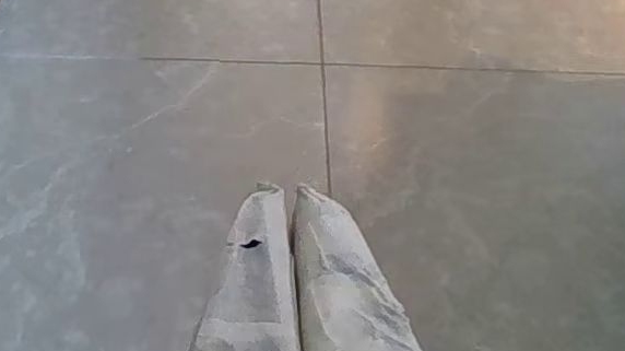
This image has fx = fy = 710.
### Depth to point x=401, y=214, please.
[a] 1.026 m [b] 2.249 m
[a] 1.026 m

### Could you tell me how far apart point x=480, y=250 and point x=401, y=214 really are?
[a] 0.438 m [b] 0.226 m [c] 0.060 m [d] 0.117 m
[d] 0.117 m

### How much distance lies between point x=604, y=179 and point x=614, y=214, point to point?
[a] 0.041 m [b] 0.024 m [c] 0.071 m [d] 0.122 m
[c] 0.071 m

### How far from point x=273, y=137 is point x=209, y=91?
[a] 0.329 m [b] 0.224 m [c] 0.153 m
[c] 0.153 m

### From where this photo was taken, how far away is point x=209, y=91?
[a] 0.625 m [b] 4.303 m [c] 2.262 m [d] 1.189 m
[d] 1.189 m

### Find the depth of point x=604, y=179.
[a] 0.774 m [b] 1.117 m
[b] 1.117 m

